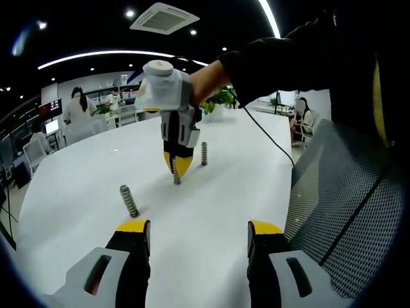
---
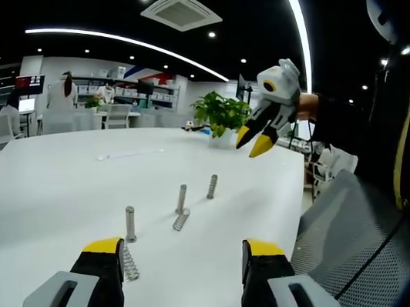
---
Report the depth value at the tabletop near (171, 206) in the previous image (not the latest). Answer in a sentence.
The tabletop near (171, 206) in the previous image (not the latest) appears at a camera distance of 0.216 m.

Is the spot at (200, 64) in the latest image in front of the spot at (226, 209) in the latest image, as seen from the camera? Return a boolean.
false

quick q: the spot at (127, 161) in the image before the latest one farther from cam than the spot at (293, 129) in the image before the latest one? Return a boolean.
false

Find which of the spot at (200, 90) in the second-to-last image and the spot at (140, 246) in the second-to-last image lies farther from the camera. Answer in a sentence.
Given the spot at (200, 90) in the second-to-last image and the spot at (140, 246) in the second-to-last image, the farther one from the lens is the spot at (200, 90) in the second-to-last image.

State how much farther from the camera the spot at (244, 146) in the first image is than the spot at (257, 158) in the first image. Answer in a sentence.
The spot at (244, 146) in the first image is more remote from the camera than the spot at (257, 158) in the first image by 0.090 m.

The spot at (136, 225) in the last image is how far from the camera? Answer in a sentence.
The spot at (136, 225) in the last image lies at roughly 0.230 m from the camera.

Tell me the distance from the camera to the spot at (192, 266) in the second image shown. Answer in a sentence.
The spot at (192, 266) in the second image shown has a depth from the camera of 0.177 m.

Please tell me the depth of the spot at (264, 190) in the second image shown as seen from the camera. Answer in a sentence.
Relative to the camera, the spot at (264, 190) in the second image shown sits at a depth of 0.477 m.

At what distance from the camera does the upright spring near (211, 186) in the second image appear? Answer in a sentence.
The upright spring near (211, 186) in the second image appears at a camera distance of 0.365 m.

